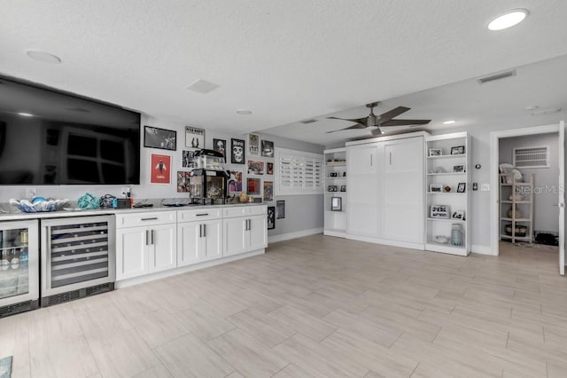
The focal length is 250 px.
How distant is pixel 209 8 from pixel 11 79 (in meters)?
2.64

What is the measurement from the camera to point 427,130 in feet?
17.8

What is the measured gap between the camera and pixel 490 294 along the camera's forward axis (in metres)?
2.95

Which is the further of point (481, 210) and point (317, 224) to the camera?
point (317, 224)

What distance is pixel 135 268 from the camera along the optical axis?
3.20m

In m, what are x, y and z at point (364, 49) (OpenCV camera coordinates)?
(0.66, -1.14, 2.06)

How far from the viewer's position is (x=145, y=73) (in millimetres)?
2494

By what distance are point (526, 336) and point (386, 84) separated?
8.55ft

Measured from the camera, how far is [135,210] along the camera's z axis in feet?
10.5

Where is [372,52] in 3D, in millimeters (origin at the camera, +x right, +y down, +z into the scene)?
(748, -1142, 2117)

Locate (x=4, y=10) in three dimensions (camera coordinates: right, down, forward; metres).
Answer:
(-1.76, -1.13, 1.59)

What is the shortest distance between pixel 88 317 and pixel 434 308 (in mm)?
3449

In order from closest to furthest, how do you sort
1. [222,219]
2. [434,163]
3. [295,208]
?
[222,219], [434,163], [295,208]

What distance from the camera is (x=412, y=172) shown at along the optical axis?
5168 mm

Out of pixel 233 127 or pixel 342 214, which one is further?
pixel 342 214

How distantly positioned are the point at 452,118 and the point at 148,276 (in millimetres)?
5480

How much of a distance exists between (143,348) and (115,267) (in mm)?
1499

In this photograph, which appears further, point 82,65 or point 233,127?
point 233,127

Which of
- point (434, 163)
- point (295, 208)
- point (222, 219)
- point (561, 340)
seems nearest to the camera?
point (561, 340)

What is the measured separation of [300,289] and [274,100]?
242cm

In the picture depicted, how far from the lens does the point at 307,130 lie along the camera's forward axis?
5.49 m

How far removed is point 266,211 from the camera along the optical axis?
15.9 feet

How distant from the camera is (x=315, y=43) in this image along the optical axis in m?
1.97
